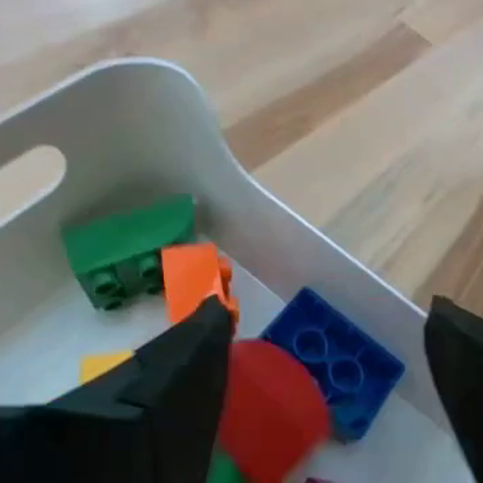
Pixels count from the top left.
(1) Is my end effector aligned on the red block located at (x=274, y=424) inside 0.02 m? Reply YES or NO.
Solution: NO.
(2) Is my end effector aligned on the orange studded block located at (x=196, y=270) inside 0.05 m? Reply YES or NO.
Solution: YES.
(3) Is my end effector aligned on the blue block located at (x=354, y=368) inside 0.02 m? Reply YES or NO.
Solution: NO.
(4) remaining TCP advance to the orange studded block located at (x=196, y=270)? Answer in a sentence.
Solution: The approach-axis offset between the TCP and the orange studded block located at (x=196, y=270) is 0.036 m.
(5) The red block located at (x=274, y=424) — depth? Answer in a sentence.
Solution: The distance from the camera to the red block located at (x=274, y=424) is 0.123 m.
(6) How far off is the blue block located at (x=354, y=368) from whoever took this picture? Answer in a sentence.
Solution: The camera is separated from the blue block located at (x=354, y=368) by 0.151 m.
